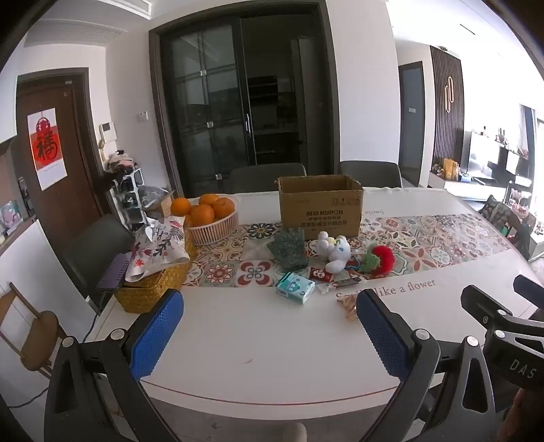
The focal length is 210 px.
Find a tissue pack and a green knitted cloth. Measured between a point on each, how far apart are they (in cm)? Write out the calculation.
Tissue pack: pixel (294, 288), depth ≈ 42.2 cm
Green knitted cloth: pixel (288, 250), depth ≈ 52.0 cm
Offset across the image ≈ 7.3 cm
Depth offset = 52.0 − 42.2 = 9.8 cm
Straight-line distance = √(offset across the image² + depth offset²) = √(7.3² + 9.8²) = 12.2 cm
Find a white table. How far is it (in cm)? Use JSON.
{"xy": [272, 356], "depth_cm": 32.1}
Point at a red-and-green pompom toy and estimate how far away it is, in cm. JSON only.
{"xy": [379, 260], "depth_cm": 42.9}
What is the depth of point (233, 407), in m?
0.240
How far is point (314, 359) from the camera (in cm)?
30.8
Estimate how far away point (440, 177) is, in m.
2.026
